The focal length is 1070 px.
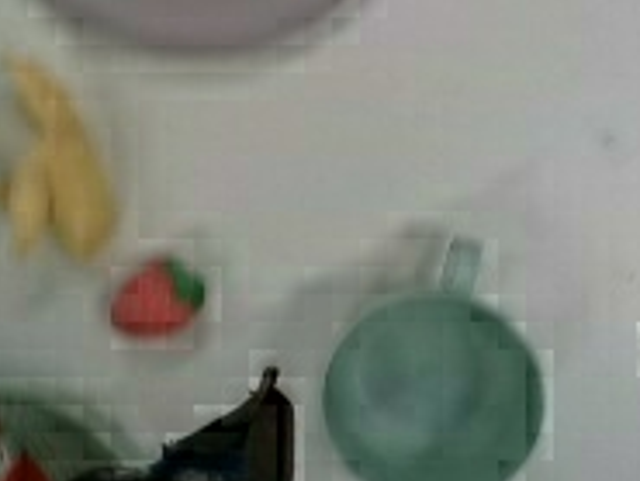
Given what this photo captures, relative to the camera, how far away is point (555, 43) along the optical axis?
63.6 centimetres

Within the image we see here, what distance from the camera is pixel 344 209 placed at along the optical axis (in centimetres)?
63.4

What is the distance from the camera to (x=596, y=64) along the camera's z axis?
63.5cm

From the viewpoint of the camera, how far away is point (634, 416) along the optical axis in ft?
2.063

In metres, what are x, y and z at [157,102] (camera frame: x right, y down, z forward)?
(-0.097, -0.083, 0.637)

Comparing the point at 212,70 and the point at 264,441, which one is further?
the point at 212,70

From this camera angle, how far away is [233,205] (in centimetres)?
63.5

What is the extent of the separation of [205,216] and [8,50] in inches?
5.90

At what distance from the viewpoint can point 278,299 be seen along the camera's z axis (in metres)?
0.634

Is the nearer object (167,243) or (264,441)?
(264,441)

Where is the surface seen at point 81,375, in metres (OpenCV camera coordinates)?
(-0.139, 0.079, 0.625)

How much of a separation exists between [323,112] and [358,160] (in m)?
0.036

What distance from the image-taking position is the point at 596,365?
63.0 cm

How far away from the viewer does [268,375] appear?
0.626 m

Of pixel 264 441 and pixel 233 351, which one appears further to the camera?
pixel 233 351

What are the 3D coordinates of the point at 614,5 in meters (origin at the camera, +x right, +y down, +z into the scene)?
(0.176, -0.141, 0.635)

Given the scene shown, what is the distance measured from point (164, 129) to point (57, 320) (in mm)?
128

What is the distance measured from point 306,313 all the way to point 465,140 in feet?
0.460

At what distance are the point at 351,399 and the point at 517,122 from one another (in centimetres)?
19.2

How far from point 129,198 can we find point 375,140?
0.492 feet

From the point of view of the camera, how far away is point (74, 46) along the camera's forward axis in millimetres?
627
